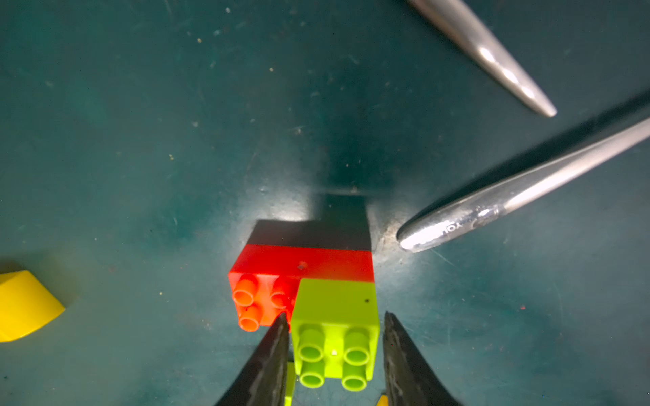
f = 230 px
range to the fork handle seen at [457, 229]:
0.099m
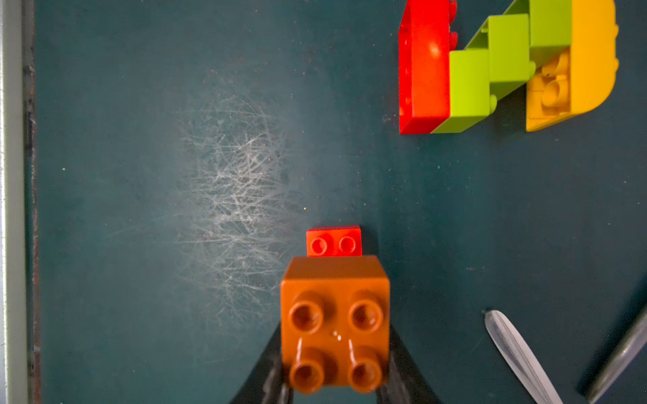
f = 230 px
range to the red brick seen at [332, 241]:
0.132m
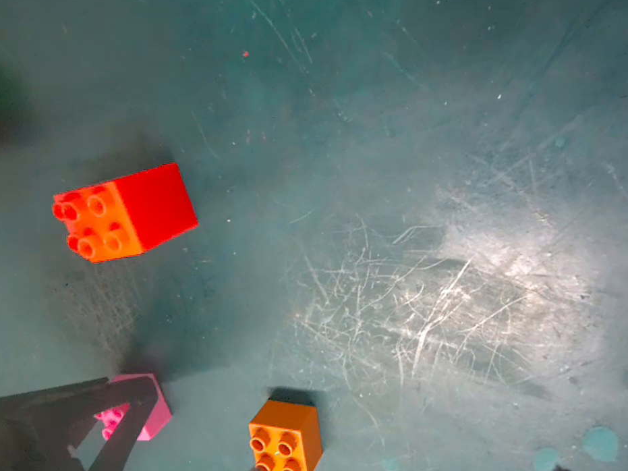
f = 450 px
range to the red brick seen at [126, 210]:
0.226m
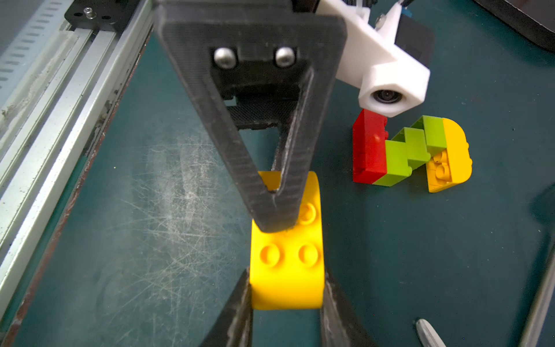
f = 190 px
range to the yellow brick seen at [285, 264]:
0.084m
